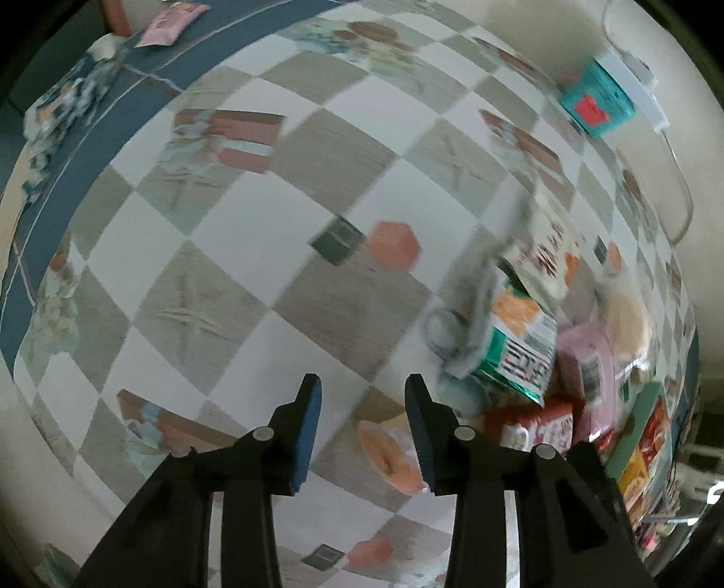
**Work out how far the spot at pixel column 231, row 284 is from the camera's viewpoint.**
About 14.1cm from the camera.

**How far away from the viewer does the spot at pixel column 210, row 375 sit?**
13.6cm.

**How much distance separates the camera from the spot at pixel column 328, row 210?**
About 15.2cm from the camera.

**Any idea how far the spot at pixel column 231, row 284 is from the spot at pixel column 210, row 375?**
Approximately 5.2cm.

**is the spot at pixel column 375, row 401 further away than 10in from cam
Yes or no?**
no

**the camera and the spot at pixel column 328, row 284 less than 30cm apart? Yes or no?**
yes

